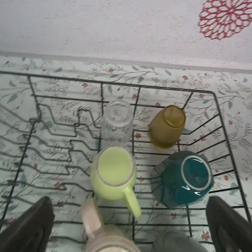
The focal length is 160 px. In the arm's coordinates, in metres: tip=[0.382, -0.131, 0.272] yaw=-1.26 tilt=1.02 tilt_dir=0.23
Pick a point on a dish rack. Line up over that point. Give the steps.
Dish rack: at (30, 124)
Where the gripper would land: (112, 216)
Gap right in the image ≈ -0.200 m
Gap up in the image ≈ 0.176 m
Image right, in the arm's axes = (cos(yaw), sin(yaw)) = (cos(-1.26), sin(-1.26)) = (0.306, -0.952)
Image up, in the arm's axes = (-sin(yaw), cos(yaw)) = (0.952, 0.306)
Move = gap right × image right + gap up × image up = -0.200 × (0.306, -0.952) + 0.176 × (0.952, 0.306) = (0.106, 0.244) m
Goal = tip + move = (0.382, -0.131) + (0.106, 0.244) = (0.488, 0.113) m
Length of the move = √(0.106² + 0.244²) = 0.266 m
Lined up to begin with (within 0.02 m)? 0.266 ≥ 0.02, so no
